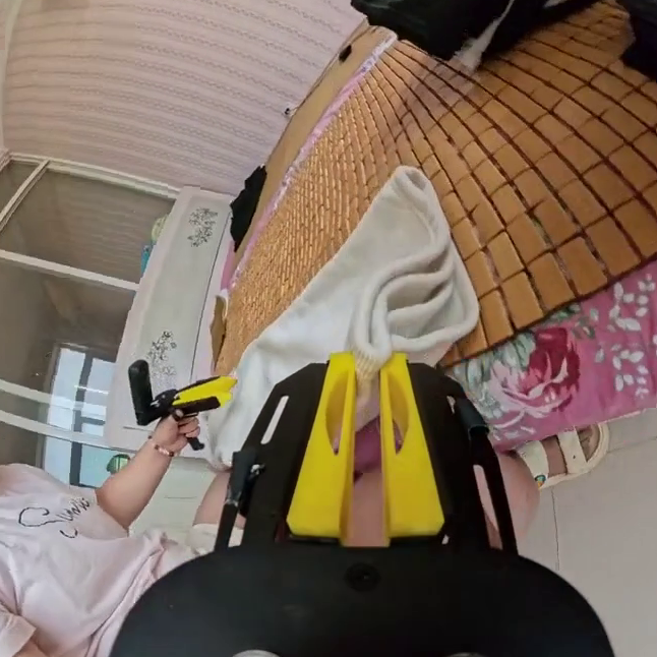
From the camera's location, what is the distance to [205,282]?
1.877m

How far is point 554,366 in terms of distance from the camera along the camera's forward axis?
0.161 meters

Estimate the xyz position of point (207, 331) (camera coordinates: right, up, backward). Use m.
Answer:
(-0.769, -0.008, -1.758)

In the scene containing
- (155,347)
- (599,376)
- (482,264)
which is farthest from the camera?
(155,347)

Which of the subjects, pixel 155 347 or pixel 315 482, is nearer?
pixel 315 482

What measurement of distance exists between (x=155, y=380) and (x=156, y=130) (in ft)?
5.871

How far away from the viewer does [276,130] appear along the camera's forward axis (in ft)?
5.926

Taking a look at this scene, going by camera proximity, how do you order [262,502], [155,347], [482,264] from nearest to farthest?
[262,502]
[482,264]
[155,347]

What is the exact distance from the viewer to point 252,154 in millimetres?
1952

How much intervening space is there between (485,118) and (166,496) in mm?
2054

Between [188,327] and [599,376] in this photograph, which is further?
[188,327]

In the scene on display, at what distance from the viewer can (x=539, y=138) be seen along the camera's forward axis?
178mm

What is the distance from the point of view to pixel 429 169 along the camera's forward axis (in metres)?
0.306

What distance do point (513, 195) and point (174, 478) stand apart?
6.455 ft

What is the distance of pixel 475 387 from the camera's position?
21.1cm

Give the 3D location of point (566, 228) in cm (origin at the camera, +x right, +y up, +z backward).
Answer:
(16.9, 7.7, -15.5)

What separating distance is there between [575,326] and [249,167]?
2.415 meters

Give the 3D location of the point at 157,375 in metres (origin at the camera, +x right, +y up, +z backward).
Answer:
(-1.023, -0.258, -1.536)

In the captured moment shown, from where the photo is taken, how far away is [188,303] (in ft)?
5.809

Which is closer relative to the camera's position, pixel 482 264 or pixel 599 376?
pixel 599 376

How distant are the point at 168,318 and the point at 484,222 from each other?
1.852 metres

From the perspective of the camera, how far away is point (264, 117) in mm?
1716

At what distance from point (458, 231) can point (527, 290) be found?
98 millimetres
